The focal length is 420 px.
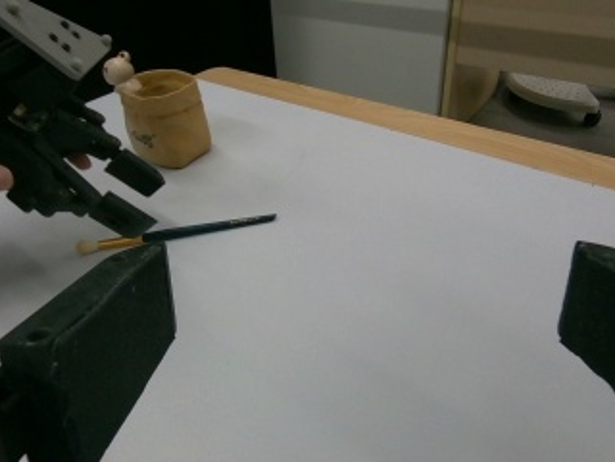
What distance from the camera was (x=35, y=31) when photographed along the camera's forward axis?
0.786 ft

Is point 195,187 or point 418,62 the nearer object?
point 195,187

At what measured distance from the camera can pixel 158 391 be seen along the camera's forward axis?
0.238 meters

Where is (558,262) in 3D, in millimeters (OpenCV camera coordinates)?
(176, 22, 283)

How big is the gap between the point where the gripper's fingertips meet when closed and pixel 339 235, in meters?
0.216

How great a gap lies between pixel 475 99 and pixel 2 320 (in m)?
1.773

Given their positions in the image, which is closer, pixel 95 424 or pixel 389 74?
pixel 95 424

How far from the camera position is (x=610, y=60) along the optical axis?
3.677 ft

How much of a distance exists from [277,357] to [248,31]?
4.652 ft

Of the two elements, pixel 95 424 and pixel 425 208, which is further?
pixel 425 208

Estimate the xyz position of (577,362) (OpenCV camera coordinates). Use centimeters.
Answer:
(15.1, 7.3, 22.4)

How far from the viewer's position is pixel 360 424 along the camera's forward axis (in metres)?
0.212

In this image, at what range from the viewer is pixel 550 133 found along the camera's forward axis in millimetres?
1581

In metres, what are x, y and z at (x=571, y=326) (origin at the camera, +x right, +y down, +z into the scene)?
(0.058, 0.021, 0.088)

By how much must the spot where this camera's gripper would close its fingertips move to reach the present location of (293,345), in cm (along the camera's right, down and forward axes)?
(-2.3, 6.3, 14.1)

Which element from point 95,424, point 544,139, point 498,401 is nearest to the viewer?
point 95,424

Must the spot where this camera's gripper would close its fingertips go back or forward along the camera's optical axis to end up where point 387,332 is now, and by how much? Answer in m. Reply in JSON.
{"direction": "forward", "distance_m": 0.142}

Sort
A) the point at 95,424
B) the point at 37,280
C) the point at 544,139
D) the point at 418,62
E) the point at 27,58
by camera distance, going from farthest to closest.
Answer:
the point at 544,139 → the point at 418,62 → the point at 37,280 → the point at 27,58 → the point at 95,424

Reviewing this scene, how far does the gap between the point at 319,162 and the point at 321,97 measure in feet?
0.691

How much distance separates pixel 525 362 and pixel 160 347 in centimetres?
21.5

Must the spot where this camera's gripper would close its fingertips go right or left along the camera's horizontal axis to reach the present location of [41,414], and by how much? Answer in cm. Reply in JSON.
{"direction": "left", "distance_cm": 5.2}

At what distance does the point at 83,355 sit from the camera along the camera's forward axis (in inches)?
2.49

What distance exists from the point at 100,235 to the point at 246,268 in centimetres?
13.7

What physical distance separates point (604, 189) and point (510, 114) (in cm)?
158.6

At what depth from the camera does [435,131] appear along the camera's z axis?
0.482 metres

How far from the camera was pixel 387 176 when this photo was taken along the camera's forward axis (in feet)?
1.270

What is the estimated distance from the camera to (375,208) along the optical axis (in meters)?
0.349
